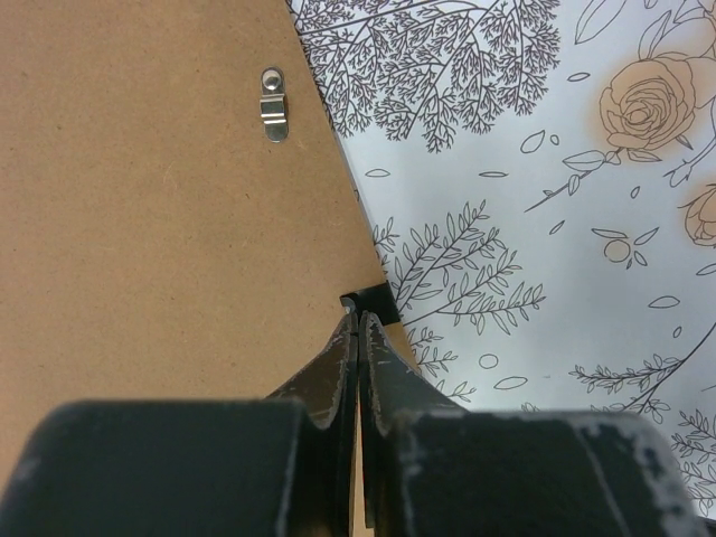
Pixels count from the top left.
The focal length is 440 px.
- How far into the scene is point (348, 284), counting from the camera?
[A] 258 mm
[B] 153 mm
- B
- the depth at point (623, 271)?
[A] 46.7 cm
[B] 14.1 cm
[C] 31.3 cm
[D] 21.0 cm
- B
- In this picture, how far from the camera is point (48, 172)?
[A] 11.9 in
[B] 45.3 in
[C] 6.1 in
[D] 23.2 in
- C
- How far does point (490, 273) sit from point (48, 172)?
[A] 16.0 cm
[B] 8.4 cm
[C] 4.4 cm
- A
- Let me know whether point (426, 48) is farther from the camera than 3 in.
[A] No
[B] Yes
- B
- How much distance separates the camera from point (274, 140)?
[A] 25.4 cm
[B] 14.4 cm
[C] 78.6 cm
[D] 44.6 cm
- B
